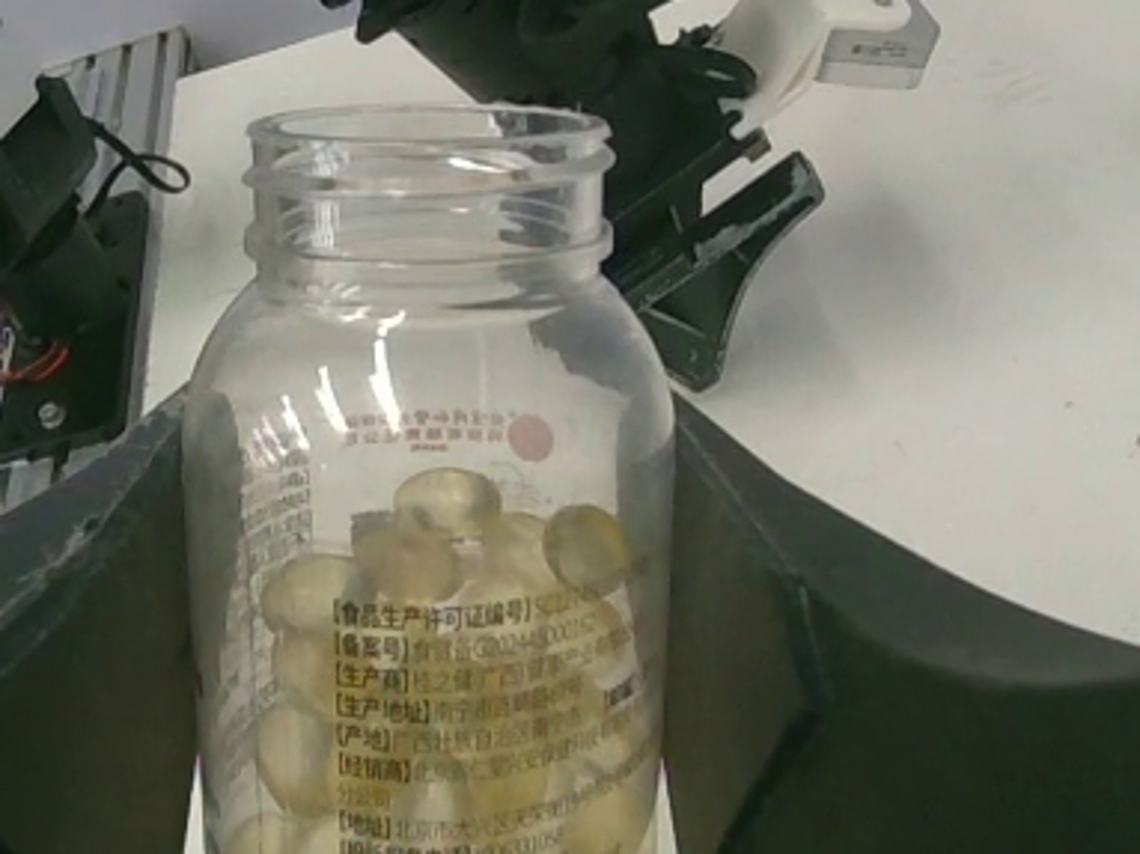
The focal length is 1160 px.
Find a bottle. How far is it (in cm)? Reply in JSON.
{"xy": [430, 415], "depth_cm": 10.0}
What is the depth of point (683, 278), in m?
0.429
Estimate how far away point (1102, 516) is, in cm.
41.3
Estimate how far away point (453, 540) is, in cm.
9.9
